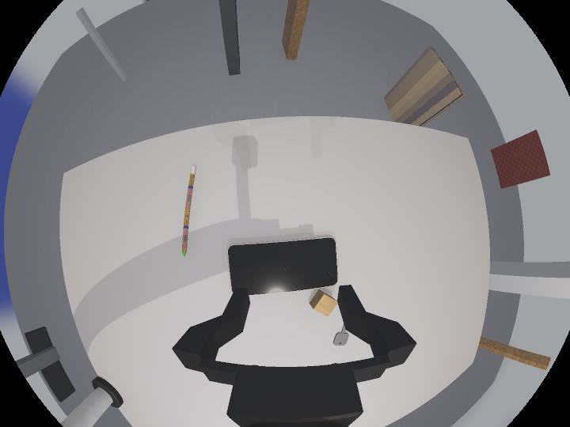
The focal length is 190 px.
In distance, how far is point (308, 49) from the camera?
1.22 metres

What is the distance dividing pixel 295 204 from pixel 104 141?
1.64 m

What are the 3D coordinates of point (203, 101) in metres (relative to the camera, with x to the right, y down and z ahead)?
(-0.549, -0.750, 1.051)

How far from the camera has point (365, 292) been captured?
26.4 centimetres

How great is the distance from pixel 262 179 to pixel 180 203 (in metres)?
0.13

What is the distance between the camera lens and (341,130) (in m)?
0.29

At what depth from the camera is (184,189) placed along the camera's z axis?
9.91 inches

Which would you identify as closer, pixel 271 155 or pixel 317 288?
pixel 317 288

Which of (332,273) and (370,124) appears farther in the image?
(370,124)

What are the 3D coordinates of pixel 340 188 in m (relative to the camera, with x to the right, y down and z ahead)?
(0.083, -0.038, 0.279)

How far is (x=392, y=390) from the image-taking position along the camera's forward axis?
0.24 m

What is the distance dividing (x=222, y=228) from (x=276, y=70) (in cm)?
140.1

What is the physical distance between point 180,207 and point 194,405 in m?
0.37

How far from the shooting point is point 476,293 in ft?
0.98

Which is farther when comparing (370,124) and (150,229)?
(370,124)

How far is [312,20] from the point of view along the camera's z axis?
131.6 centimetres

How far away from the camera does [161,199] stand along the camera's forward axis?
0.805ft
